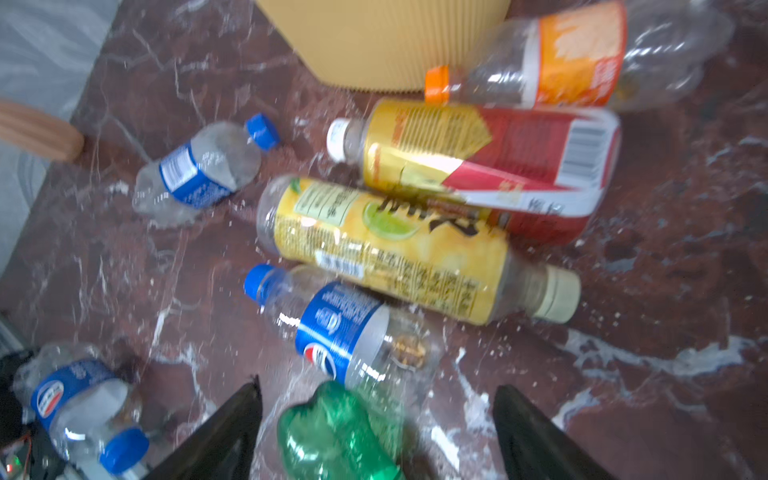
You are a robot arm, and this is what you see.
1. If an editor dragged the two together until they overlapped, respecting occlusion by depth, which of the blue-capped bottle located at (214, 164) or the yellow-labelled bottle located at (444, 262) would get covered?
the blue-capped bottle
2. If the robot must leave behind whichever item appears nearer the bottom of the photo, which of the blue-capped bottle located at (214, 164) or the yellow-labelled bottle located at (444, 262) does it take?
the blue-capped bottle
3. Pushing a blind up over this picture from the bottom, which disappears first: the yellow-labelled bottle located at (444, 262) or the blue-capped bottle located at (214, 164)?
the yellow-labelled bottle
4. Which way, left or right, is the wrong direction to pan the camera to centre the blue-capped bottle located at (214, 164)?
right
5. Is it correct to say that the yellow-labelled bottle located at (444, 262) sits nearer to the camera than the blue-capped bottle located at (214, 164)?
yes
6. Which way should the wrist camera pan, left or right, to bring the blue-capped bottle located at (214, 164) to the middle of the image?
left
